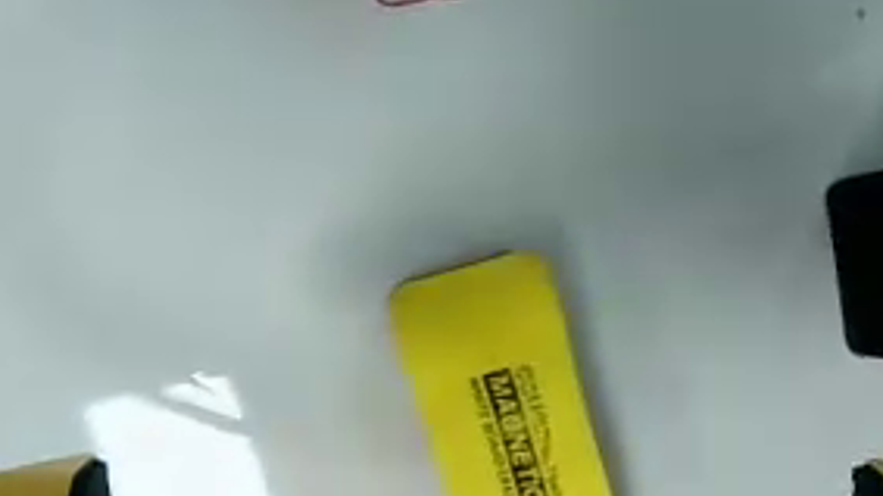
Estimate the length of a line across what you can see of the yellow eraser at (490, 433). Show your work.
Real size ≈ 4.7 cm
Endpoints: (434, 450), (584, 407)
Apparent size = √((584 − 434)² + (450 − 407)²) = 156 px
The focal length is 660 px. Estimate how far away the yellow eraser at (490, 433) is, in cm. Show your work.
Distance = focal length × real size / apparent size = 660 × 4.7 / 156 = 19.9 cm
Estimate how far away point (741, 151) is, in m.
0.232
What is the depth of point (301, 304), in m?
0.209
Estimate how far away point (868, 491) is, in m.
0.081
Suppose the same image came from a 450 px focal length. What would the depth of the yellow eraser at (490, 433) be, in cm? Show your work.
Distance = focal length × real size / apparent size = 450 × 4.7 / 156 = 13.6 cm
